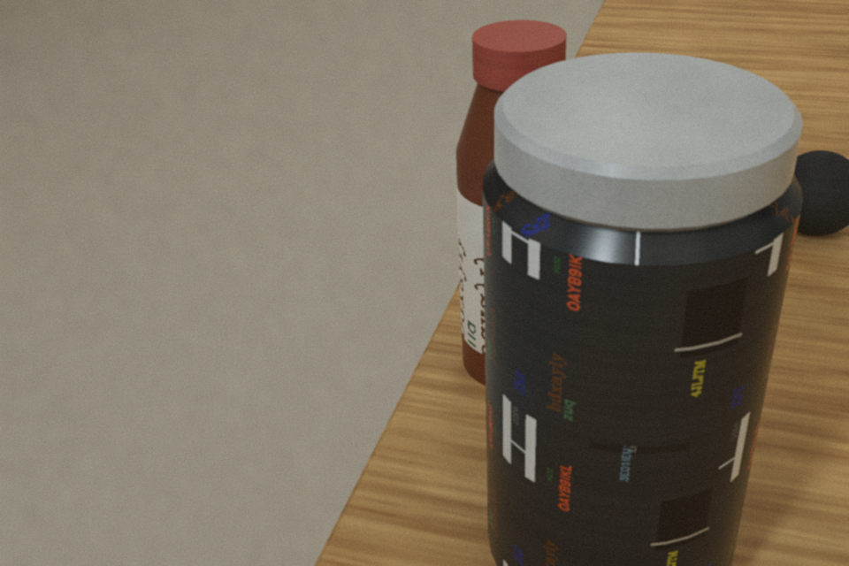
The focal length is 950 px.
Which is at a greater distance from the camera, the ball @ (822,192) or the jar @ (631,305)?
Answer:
The ball is further.
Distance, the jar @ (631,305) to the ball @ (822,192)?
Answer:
roughly 0.25m
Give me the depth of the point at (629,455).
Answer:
Depth: 0.22m.
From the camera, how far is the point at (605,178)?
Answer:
0.19m or so.
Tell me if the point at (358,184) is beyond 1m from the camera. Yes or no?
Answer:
yes
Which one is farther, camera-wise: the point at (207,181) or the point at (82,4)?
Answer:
I think the point at (82,4).
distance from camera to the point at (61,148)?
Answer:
That's 2.43m.
